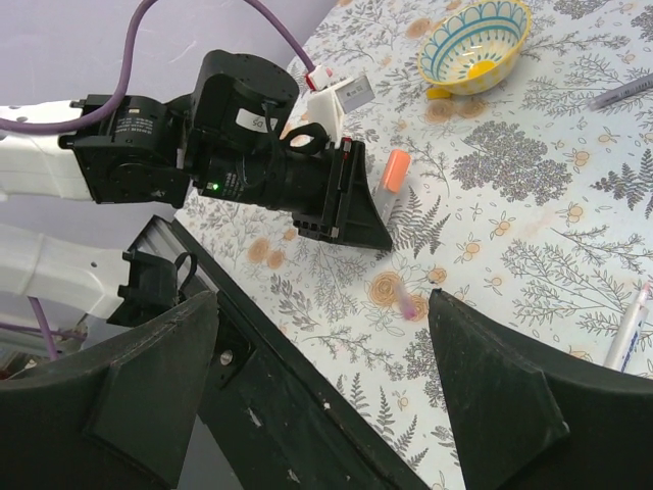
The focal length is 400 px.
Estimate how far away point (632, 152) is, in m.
0.352
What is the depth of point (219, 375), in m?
0.499
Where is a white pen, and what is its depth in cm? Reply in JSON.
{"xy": [622, 347], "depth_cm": 28.8}
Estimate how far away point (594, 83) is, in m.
0.400
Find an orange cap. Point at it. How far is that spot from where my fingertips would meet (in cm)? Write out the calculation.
Where the fingertips would meet: at (323, 301), depth: about 14.9 cm
Orange cap: at (398, 165), depth: about 42.4 cm
Forward = object depth - fingertip depth = 42.4 - 14.9 = 27.5 cm
Right of the fingertips: about 7.7 cm
Down from the fingertips: about -10.8 cm
Straight-line distance = sqrt(forward^2 + right^2 + down^2) = sqrt(27.5^2 + 7.7^2 + (-10.8)^2) = 30.5 cm
